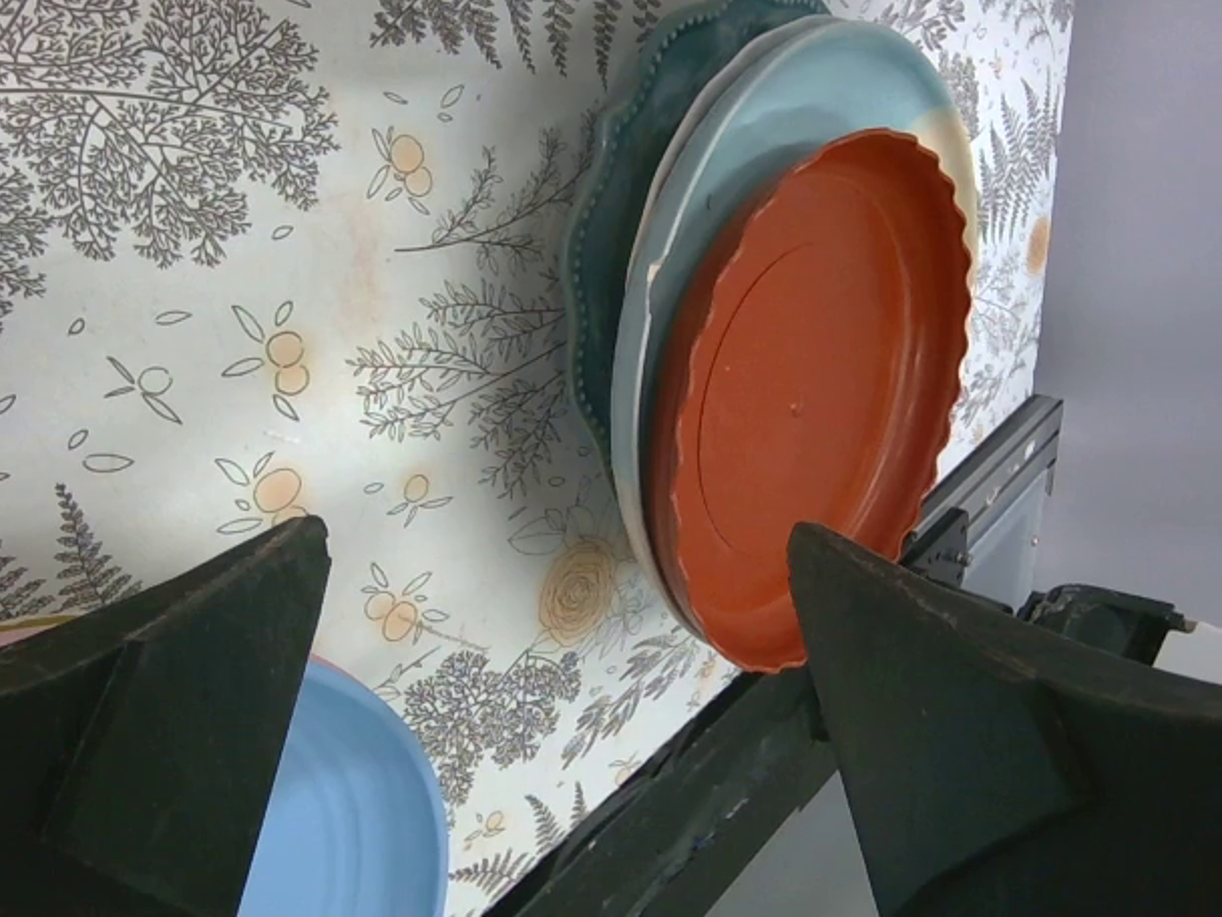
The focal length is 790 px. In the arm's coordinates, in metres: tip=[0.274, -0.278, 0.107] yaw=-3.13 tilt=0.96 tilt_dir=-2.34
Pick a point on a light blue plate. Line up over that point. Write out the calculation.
Light blue plate: pixel (352, 845)
Going straight down, the gripper lands at: (323, 450)
Error right in the image: about -0.015 m (as if seen from straight overhead; perspective puts the point's pixel right of the landing spot)
Error up in the image: about -0.099 m
Image right, in the arm's axes = (cos(yaw), sin(yaw)) = (cos(-3.13), sin(-3.13)) = (-1.000, -0.012)
Image up, in the arm's axes = (-sin(yaw), cos(yaw)) = (0.012, -1.000)
Move = error right * image right + error up * image up = -0.015 * (-1.000, -0.012) + (-0.099) * (0.012, -1.000) = (0.014, 0.099) m
Goal = tip + move = (0.274, -0.278) + (0.014, 0.099) = (0.288, -0.179) m
Distance to move = sqrt(0.014^2 + 0.099^2) = 0.100 m
Lined up to begin with (within 0.02 m)? 0.100 >= 0.02, so no
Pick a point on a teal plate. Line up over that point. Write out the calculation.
Teal plate: pixel (702, 37)
Going straight down, the gripper lands at: (323, 450)
Error right in the image: about 0.117 m
Error up in the image: about 0.115 m
Image right, in the arm's axes = (cos(yaw), sin(yaw)) = (cos(-3.13), sin(-3.13)) = (-1.000, -0.012)
Image up, in the arm's axes = (-sin(yaw), cos(yaw)) = (0.012, -1.000)
Move = error right * image right + error up * image up = 0.117 * (-1.000, -0.012) + 0.115 * (0.012, -1.000) = (-0.116, -0.116) m
Goal = tip + move = (0.274, -0.278) + (-0.116, -0.116) = (0.158, -0.394) m
Distance to move = sqrt((-0.116)^2 + (-0.116)^2) = 0.164 m
Lined up to begin with (within 0.02 m)? 0.164 >= 0.02, so no
